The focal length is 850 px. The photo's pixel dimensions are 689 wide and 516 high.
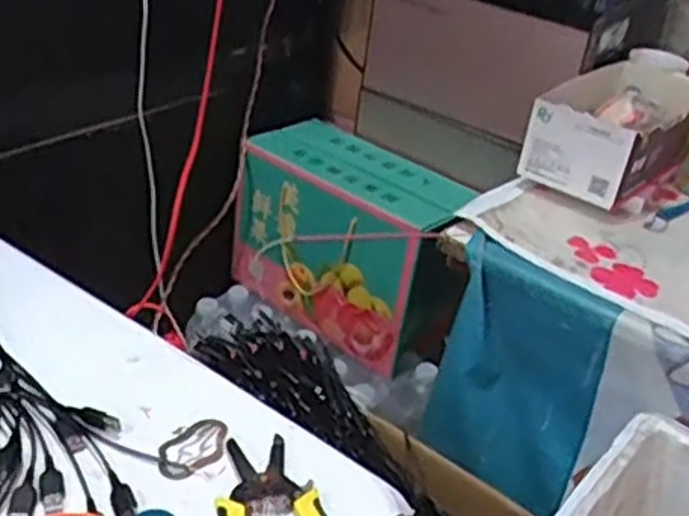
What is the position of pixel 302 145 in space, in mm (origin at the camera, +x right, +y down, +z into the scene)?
(-59, -157, 1178)

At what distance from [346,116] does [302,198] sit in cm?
18.2

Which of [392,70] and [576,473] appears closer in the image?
[576,473]

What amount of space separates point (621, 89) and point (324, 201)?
39.3 centimetres

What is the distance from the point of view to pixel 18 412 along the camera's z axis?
23.75 inches

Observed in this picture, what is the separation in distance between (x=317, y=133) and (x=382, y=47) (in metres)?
0.151

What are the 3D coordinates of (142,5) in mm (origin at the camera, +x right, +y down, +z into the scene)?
(-224, -281, 932)

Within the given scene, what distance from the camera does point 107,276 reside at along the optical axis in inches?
41.12

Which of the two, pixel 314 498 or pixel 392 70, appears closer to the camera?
pixel 314 498

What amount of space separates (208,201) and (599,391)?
593mm

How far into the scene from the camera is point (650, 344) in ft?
2.570

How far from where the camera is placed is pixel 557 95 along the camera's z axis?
100.0 cm

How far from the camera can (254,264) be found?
1226 mm

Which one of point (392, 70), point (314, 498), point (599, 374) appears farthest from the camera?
point (392, 70)

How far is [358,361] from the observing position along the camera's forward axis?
3.823ft

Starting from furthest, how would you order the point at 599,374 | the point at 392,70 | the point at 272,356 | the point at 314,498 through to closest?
the point at 392,70 > the point at 272,356 > the point at 599,374 > the point at 314,498

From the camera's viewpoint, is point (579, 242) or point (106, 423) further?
point (579, 242)

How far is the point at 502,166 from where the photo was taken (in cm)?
110.7

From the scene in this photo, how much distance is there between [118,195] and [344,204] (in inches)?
11.10

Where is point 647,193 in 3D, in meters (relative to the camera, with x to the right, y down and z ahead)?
(0.351, -0.074, 0.991)

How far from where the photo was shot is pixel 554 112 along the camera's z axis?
90.8 centimetres

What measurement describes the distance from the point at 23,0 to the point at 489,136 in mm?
577

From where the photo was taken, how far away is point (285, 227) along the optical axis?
1.170 metres
